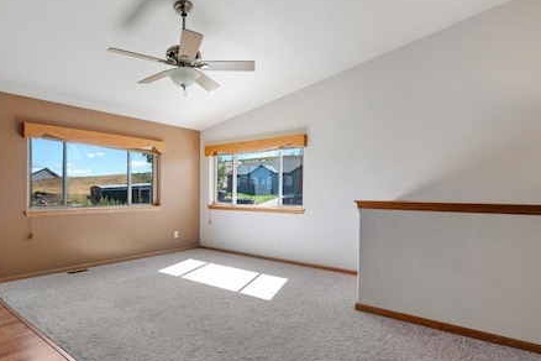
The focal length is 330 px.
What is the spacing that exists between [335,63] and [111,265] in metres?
4.19

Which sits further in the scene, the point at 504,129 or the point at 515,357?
the point at 504,129

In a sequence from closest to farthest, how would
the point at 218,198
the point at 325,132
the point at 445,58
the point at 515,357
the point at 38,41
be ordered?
1. the point at 515,357
2. the point at 38,41
3. the point at 445,58
4. the point at 325,132
5. the point at 218,198

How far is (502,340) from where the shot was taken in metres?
2.51

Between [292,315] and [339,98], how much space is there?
298 cm

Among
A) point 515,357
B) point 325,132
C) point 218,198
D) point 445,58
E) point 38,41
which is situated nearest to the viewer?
point 515,357

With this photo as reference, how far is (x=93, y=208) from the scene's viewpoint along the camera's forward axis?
15.5 feet

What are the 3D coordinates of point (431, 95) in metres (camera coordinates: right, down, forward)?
(1.82, -0.96, 3.99)

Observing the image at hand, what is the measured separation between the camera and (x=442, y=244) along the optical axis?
278 centimetres

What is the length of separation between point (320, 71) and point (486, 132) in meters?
2.06

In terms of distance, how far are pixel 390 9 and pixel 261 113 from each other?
8.16 ft

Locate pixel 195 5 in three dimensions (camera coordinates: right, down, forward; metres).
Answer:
(-0.67, -1.52, 2.92)

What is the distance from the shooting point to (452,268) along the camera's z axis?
2.73 meters

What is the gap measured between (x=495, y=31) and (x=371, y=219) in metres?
2.42

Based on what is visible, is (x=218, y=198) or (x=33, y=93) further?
(x=218, y=198)

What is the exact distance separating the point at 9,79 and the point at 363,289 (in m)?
4.55

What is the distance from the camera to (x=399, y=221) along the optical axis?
298 cm

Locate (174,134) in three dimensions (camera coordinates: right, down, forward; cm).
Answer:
(-174, -82, 585)

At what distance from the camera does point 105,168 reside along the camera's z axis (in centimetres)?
495

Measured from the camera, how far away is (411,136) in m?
4.08

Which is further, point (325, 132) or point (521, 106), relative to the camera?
point (325, 132)

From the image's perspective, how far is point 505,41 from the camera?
365 cm

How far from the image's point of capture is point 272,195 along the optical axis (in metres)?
5.45
